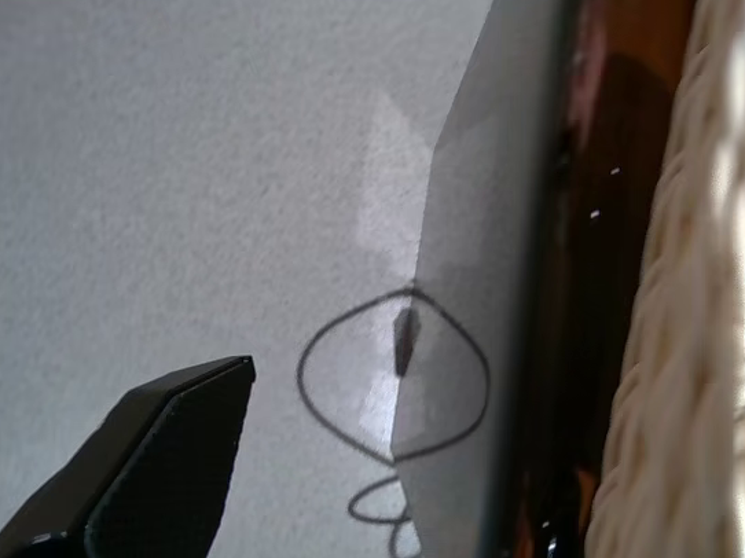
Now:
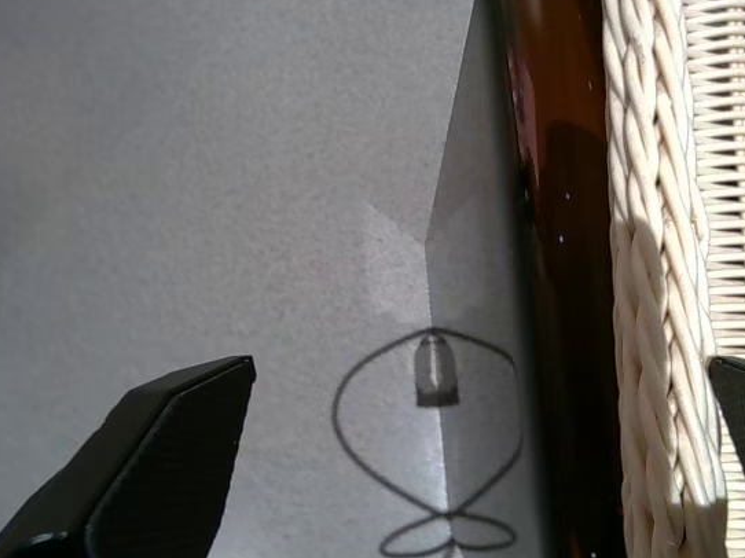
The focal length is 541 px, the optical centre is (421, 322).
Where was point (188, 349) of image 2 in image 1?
[157, 204]
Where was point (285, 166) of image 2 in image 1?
[303, 30]
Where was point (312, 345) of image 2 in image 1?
[290, 229]
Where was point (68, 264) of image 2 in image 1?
[41, 80]
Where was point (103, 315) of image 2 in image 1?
[71, 146]
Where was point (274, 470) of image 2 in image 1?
[222, 350]
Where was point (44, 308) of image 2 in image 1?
[6, 122]
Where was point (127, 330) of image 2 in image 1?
[94, 168]
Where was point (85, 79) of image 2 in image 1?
out of view
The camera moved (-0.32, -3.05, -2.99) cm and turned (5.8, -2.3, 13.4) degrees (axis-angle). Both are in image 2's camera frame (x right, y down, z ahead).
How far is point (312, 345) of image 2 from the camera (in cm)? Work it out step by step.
Same point in image 1: (290, 229)
Lens distortion: small
Corrected for the turn = (290, 229) rotated by (-5.8, 2.3, -13.4) degrees = (302, 314)
Disparity in y = 314 - 345 = -31 px
Pixels from centre = 314 - 322 = -8 px
Depth = (focal length * move down - pixels from centre * move ahead) / disparity = (541 * (-3.05) - (-8) * (-2.99)) / (-31) = (-1650.05 - 23.92) / (-31) = -1673.97 / (-31) = 54.0 cm
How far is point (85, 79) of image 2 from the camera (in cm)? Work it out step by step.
Same point in image 1: out of view, so can't triangulate
Depth by eye ~ 62.2 cm
